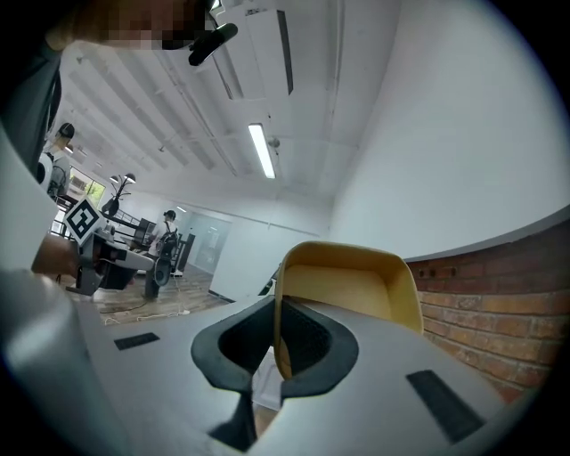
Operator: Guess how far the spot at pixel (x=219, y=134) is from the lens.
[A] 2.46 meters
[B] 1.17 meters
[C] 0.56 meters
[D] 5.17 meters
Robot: [A]
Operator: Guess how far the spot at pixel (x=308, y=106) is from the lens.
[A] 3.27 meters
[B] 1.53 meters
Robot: [B]
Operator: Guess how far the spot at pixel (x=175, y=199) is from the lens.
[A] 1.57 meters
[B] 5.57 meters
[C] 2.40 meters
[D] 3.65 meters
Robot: [D]
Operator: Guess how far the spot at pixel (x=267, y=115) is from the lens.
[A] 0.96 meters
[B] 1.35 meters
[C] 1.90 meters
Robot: [C]
